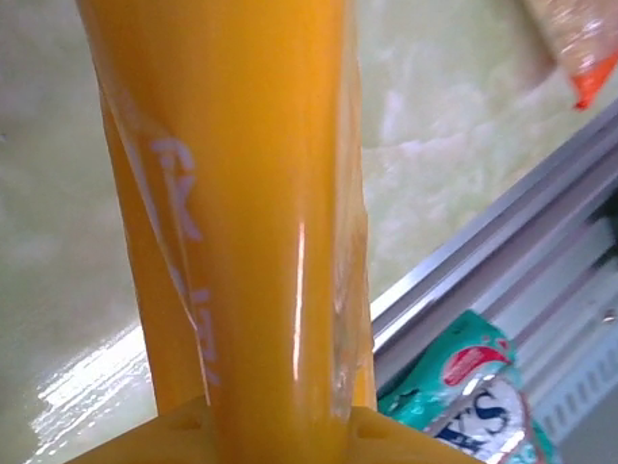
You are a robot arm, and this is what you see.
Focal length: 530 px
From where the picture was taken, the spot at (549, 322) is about 32.6 centimetres away.
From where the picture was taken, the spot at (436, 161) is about 26.5 centimetres away.
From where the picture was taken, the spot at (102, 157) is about 19.0 centimetres away.
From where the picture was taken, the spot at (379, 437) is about 7.6 centimetres away.
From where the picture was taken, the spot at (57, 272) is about 18.8 centimetres away.
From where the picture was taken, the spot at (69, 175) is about 18.5 centimetres away.
